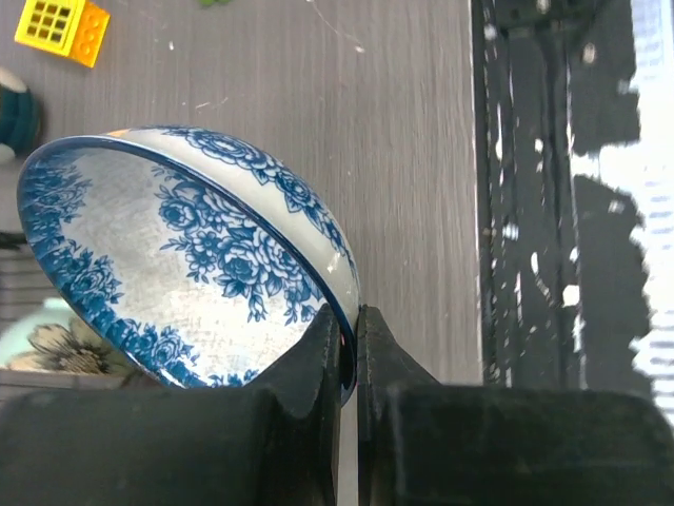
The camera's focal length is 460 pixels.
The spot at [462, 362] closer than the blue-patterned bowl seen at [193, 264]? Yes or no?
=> no
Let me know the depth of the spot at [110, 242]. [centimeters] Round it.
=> approximately 17 cm
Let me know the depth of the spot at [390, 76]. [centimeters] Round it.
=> approximately 39 cm
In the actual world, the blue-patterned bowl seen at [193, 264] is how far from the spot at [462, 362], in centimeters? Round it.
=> approximately 24 cm
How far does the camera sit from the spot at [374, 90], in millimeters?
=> approximately 392 mm
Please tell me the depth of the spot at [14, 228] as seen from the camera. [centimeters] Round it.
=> approximately 56 cm
